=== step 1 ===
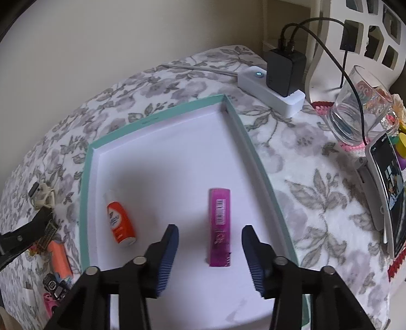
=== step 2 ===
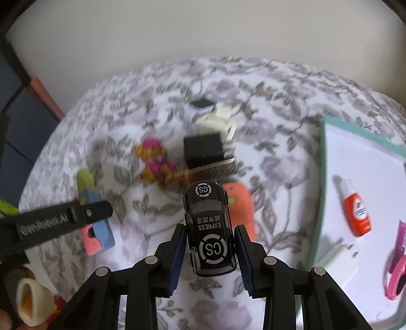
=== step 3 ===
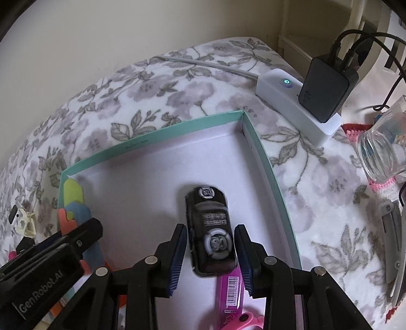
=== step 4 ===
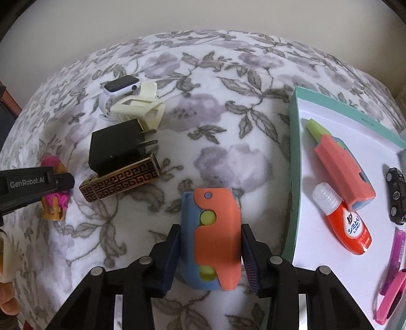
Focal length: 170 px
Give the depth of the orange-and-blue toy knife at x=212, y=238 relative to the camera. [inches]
3.8
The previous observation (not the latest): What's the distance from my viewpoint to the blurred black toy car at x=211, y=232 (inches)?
4.3
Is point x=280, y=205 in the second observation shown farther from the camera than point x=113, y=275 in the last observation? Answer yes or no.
Yes
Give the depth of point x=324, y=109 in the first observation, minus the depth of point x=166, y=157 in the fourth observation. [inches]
3.2
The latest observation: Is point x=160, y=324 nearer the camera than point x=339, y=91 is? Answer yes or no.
Yes
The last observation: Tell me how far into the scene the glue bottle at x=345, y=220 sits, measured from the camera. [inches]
3.5
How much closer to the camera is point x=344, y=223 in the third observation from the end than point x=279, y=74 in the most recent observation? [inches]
2.3
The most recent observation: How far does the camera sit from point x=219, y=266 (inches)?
3.5
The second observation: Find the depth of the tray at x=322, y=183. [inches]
6.4
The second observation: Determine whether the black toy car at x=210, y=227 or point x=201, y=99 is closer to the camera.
black toy car at x=210, y=227
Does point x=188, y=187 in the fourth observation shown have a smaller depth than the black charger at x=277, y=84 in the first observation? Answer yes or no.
Yes
